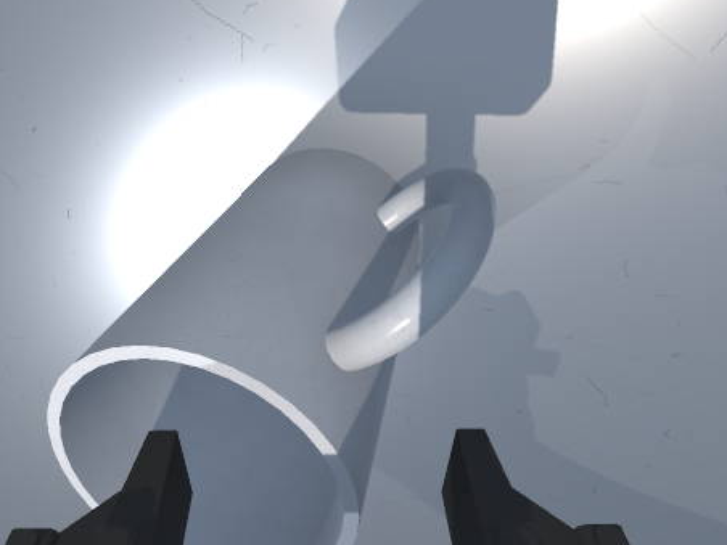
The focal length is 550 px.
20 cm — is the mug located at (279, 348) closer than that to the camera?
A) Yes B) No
A)
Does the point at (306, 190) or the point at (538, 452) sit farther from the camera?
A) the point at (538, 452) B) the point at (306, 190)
A)
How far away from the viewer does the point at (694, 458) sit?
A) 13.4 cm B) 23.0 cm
B)
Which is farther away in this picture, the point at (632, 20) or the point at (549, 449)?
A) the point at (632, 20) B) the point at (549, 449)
B)
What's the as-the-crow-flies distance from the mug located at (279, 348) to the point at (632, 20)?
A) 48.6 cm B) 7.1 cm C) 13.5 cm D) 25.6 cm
C)
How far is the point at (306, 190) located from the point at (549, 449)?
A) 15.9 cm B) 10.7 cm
A)
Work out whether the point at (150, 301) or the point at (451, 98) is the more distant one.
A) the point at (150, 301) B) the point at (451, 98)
B)
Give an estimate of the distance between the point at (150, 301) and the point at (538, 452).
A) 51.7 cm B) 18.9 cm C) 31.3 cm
B)
